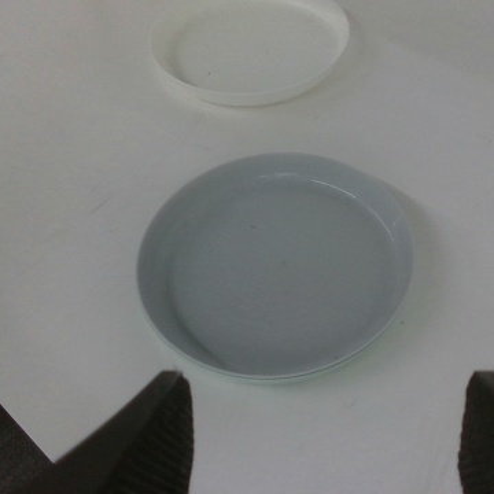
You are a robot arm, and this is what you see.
Prompt: How far ahead along the tool axis is the grey bowl at column 276, row 254 from the TCP?
Response: 0.303 m.

Prompt: Would you need to slide right to line up with the grey bowl at column 276, row 254?
Response: No.

